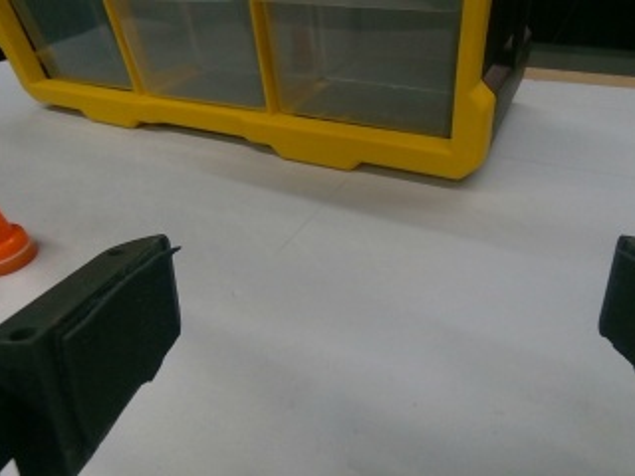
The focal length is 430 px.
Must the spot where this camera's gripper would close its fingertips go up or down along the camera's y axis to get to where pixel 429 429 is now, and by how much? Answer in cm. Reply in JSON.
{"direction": "down", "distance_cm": 5.6}

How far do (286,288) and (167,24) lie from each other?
19.5 cm

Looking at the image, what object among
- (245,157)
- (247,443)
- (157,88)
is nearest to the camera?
(247,443)

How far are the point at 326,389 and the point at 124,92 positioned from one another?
0.950 ft

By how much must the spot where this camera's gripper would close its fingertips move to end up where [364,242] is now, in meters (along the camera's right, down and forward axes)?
(0.005, -0.004, 0.102)

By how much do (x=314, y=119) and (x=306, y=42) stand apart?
1.77 inches

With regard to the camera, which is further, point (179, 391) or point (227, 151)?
point (227, 151)

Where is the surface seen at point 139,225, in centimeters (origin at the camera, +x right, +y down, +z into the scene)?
(-9.7, -0.7, 24.4)

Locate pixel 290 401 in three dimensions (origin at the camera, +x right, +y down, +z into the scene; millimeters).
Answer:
(-9, 57, 151)

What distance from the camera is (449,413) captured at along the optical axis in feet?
0.460

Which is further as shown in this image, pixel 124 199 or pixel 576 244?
pixel 124 199

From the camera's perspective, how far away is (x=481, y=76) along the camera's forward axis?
202mm

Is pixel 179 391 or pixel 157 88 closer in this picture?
pixel 179 391

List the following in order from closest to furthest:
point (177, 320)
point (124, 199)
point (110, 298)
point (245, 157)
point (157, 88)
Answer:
point (110, 298) < point (177, 320) < point (124, 199) < point (245, 157) < point (157, 88)

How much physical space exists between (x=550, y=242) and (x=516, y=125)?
5.20 inches

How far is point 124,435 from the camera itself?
148 millimetres

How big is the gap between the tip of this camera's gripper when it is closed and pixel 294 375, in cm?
7.0

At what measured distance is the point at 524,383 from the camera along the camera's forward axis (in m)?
0.145

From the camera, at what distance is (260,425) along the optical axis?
5.72 inches

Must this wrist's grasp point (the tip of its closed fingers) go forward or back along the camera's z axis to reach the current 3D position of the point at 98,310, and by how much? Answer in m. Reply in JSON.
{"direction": "back", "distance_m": 0.043}

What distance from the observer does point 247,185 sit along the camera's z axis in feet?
0.874

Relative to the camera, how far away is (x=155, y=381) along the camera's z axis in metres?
0.163

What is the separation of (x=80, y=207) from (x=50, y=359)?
23.2 cm

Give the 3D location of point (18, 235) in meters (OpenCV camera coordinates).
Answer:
(-0.146, -0.001, 0.223)

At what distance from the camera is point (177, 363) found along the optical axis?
168 millimetres

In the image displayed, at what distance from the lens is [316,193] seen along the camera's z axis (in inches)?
9.95

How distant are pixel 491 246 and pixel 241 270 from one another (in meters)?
0.120
